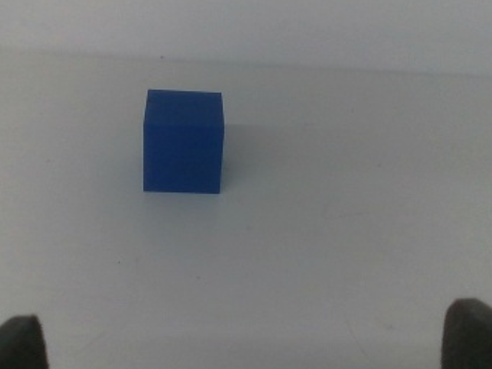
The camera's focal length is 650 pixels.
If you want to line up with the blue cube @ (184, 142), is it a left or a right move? left
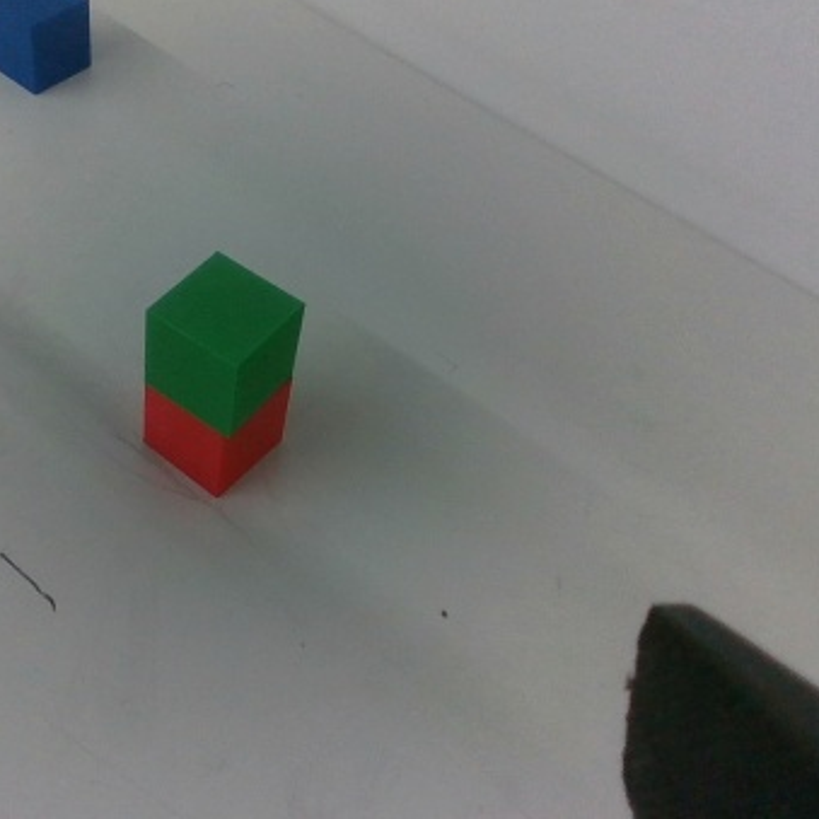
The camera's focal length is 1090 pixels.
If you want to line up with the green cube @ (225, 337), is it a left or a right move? left
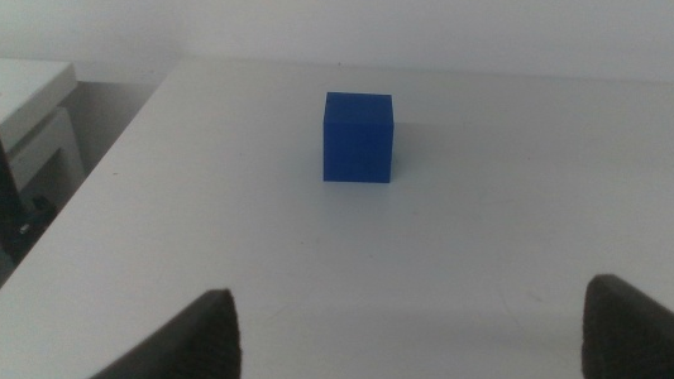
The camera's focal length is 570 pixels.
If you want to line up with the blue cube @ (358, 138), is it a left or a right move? left
